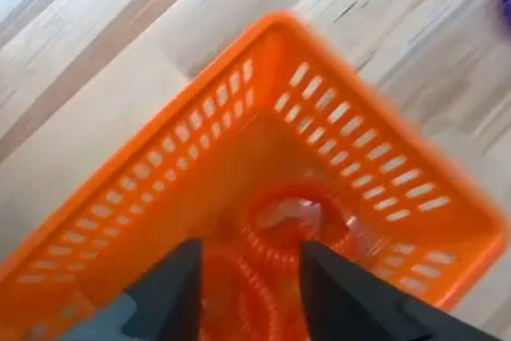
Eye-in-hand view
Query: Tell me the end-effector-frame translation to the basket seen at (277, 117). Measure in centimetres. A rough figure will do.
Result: right by 2, up by 2 and forward by 9
